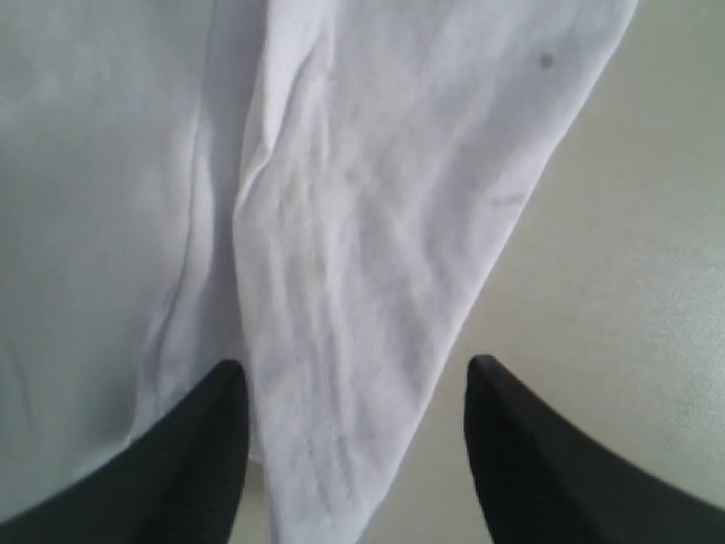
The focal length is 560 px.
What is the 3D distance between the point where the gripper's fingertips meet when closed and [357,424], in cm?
3.0

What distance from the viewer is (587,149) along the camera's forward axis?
145 millimetres

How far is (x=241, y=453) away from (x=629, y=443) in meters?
0.130

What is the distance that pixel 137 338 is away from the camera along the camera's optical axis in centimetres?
13.3

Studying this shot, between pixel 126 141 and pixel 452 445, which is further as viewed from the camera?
pixel 452 445

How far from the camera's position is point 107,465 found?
0.255 feet

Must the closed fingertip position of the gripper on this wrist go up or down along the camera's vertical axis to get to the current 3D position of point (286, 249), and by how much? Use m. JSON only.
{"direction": "up", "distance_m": 0.032}

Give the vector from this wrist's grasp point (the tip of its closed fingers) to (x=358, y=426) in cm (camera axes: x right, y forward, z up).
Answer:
(0.0, 2.6, -1.5)

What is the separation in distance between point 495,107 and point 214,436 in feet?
0.315

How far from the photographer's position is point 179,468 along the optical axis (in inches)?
3.00

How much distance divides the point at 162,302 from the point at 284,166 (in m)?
0.043

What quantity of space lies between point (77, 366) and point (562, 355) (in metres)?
0.128

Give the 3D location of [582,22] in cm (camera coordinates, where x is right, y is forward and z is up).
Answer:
(5.3, 13.4, 5.4)

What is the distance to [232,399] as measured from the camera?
9.9 centimetres

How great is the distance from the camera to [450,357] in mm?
152

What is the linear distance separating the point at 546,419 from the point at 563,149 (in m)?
0.078

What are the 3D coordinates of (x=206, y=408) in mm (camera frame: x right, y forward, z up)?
(-25, 93, -26)

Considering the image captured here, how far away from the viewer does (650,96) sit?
0.146 metres

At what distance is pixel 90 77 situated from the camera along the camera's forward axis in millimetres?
116

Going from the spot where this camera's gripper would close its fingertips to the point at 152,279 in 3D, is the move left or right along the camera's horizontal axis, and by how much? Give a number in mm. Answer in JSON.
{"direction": "left", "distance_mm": 47}

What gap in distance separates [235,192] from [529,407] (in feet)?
0.251

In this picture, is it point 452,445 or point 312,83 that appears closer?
point 312,83

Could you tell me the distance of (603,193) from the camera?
0.491 feet

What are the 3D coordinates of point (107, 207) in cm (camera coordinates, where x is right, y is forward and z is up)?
(-5.6, 12.3, 0.9)
